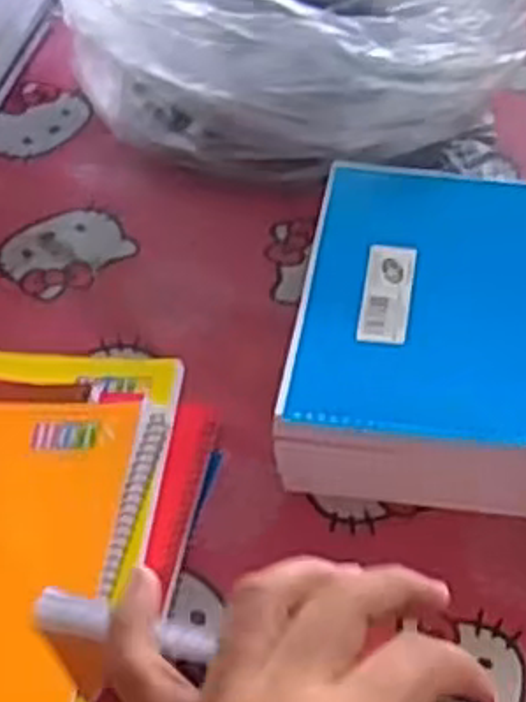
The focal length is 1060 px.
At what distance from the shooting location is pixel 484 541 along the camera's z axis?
56.6 centimetres

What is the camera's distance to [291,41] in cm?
67.5

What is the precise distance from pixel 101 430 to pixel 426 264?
210 mm

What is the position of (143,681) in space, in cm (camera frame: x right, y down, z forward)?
(-3.3, 9.3, 29.9)

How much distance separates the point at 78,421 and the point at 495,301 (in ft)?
0.787

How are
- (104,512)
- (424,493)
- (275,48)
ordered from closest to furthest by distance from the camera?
(104,512) < (424,493) < (275,48)

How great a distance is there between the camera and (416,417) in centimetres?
55.7

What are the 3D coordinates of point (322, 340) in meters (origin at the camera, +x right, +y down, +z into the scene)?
(0.034, -0.006, 0.586)

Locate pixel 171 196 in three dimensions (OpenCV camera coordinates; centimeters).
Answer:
(-6.2, -10.8, 75.7)

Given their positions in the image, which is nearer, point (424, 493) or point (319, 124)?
point (424, 493)

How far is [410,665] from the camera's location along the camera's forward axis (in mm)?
280

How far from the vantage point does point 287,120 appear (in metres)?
0.707

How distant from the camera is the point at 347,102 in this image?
70.2cm

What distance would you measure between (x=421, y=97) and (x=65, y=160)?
26.0 cm

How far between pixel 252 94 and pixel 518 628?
377mm

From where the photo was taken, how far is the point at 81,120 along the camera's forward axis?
2.705 ft

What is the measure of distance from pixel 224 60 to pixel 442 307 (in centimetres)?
21.7

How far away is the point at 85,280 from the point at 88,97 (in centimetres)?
17.3

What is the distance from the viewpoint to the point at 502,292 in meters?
0.602

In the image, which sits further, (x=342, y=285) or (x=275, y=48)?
(x=275, y=48)

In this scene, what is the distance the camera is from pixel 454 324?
59.1 centimetres

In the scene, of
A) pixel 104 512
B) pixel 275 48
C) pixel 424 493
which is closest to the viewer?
pixel 104 512
